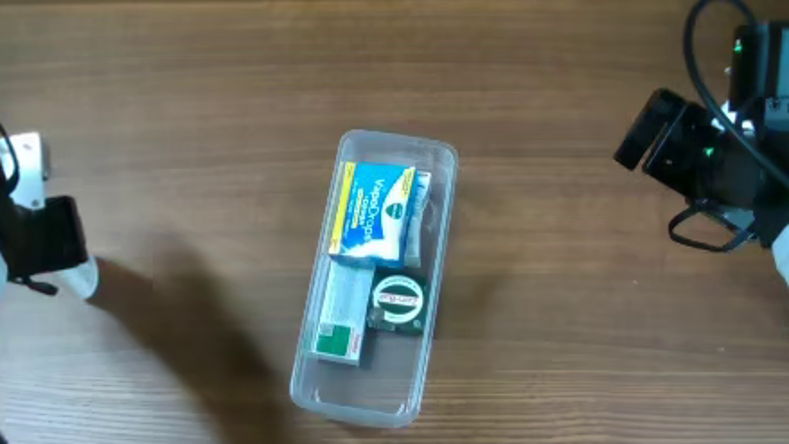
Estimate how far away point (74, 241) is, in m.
0.764
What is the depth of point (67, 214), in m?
0.762
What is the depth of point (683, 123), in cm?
65.3
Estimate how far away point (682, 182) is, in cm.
66.3
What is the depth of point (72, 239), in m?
0.764
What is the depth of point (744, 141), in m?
0.576
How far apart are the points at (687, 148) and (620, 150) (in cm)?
5.3
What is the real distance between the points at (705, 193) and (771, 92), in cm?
11.0
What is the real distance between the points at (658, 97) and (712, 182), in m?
0.099
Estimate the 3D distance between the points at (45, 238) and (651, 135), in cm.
53.2
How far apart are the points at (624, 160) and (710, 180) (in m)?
0.090
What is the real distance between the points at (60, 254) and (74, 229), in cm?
2.7
